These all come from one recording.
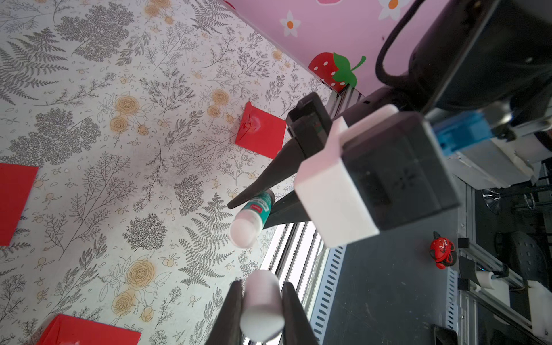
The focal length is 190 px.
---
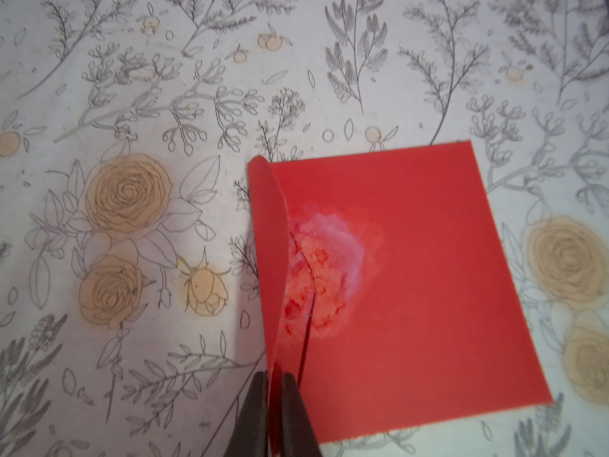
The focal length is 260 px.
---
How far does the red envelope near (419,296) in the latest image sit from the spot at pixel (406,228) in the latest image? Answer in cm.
2.8 cm

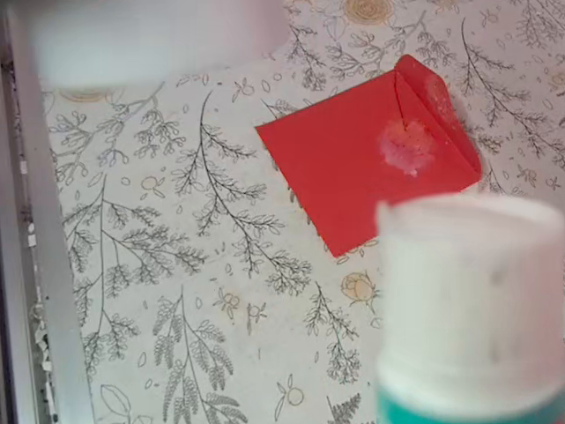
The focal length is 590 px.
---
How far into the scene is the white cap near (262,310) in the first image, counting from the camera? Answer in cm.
7.1 cm

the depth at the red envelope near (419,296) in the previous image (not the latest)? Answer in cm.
11.2 cm

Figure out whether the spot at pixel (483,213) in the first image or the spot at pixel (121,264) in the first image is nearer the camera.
the spot at pixel (121,264) in the first image

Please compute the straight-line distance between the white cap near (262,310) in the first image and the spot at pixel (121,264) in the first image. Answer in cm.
30.7 cm

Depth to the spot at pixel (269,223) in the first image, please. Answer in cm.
16.1 cm

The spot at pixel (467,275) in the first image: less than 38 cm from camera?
no

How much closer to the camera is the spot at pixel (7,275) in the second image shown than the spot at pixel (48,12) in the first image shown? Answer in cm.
24.5 cm

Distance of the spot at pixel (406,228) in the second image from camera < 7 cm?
no

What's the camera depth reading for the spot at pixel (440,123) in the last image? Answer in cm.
38.5 cm

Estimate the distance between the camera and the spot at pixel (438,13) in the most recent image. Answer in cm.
45.4 cm

